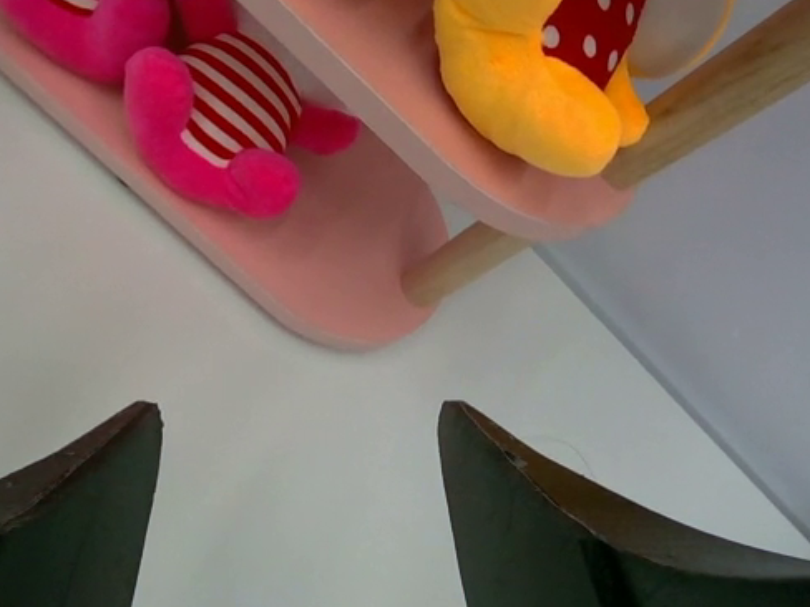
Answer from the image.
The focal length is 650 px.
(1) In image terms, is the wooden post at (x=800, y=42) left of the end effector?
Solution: nope
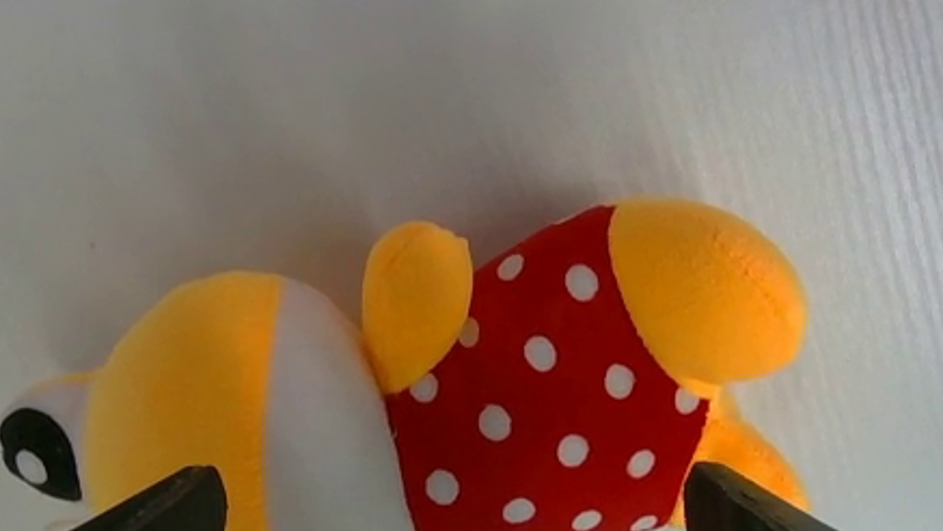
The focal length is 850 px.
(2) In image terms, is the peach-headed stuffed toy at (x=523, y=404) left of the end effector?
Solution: nope
